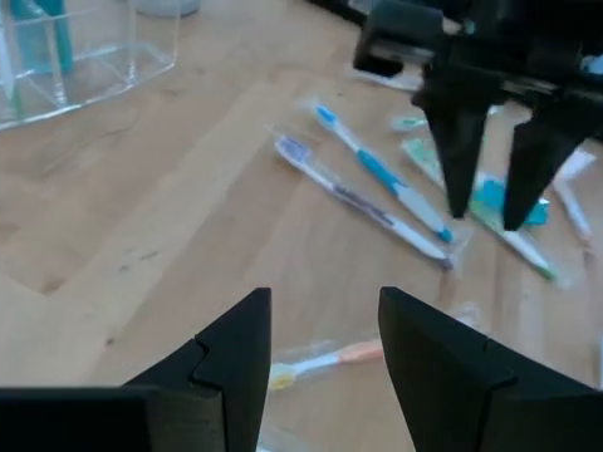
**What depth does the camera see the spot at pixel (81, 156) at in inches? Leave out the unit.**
11.8

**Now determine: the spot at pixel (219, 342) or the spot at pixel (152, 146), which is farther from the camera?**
spot at pixel (152, 146)

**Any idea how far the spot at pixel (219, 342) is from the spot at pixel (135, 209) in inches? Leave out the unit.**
9.4

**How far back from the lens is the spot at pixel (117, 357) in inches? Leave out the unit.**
8.8

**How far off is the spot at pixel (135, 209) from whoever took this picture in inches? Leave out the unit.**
11.2

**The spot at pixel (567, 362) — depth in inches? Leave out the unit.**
12.4

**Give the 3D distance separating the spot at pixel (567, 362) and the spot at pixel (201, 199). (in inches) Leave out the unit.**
12.1

